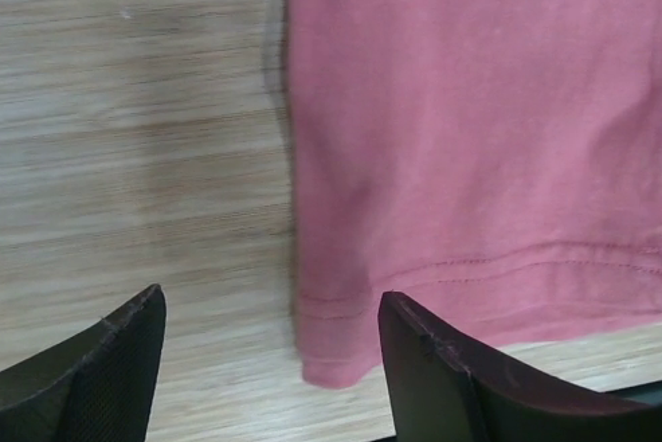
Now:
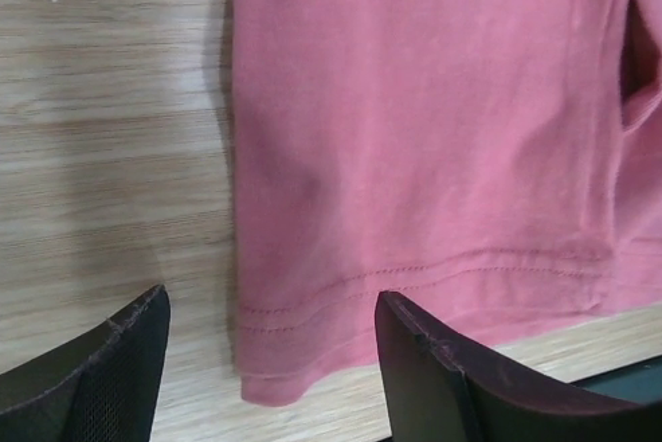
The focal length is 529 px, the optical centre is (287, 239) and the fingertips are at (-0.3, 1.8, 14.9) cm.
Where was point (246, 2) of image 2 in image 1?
[300, 8]
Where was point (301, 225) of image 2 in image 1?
[357, 218]
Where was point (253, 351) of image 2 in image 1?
[311, 337]
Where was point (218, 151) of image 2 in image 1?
[278, 148]
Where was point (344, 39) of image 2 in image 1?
[398, 37]
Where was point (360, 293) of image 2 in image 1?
[420, 284]
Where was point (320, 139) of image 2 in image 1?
[375, 135]
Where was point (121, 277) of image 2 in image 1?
[193, 264]
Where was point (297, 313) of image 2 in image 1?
[353, 303]
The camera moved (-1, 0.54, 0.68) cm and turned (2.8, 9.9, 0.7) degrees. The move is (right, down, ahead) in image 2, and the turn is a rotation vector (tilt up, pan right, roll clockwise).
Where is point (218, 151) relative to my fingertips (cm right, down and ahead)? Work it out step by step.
Same point in image 1: (278, 148)
Lens distortion: small
With the camera's turn undone = (278, 148) rotated by (-2.8, -9.9, -0.7) degrees = (185, 174)
Shift in x = 185 - 218 = -33 px
Pixels from centre = 185 - 287 = -102 px
Depth = (focal length * move right - pixels from centre * move ahead) / shift = (529 * (-1) - (-102) * 0.68) / (-33) = (-529 - (-69.36)) / (-33) = -459.64 / (-33) = 13.9 cm
Right of the camera = (x - centre x) * depth / focal length = (218 - 287) * 13.9 / 529 = -1.8 cm
Down from the camera = (y - centre y) * depth / focal length = (151 - 239) * 13.9 / 529 = -2.3 cm
Offset = (right, down, depth) - fingertips = (-1.8, -2.3, 13.9) - (-0.3, 1.8, 14.9) = (-1.5, -4.1, -1.0) cm
Between the fingers? no
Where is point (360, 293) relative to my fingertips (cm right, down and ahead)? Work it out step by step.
Same point in image 1: (420, 284)
Lens distortion: small
With the camera's turn undone = (420, 284) rotated by (-2.8, -9.9, -0.7) degrees = (327, 308)
Shift in x = 327 - 360 = -33 px
Pixels from centre = 327 - 287 = 40 px
Depth = (focal length * move right - pixels from centre * move ahead) / shift = (529 * (-1) - 40 * 0.68) / (-33) = (-529 - 27.2) / (-33) = -556.2 / (-33) = 16.9 cm
Right of the camera = (x - centre x) * depth / focal length = (360 - 287) * 16.9 / 529 = 2.3 cm
Down from the camera = (y - centre y) * depth / focal length = (293 - 239) * 16.9 / 529 = 1.7 cm
Offset = (right, down, depth) - fingertips = (2.3, 1.7, 16.9) - (-0.3, 1.8, 14.9) = (2.6, -0.1, 2.0) cm
Between the fingers? maybe
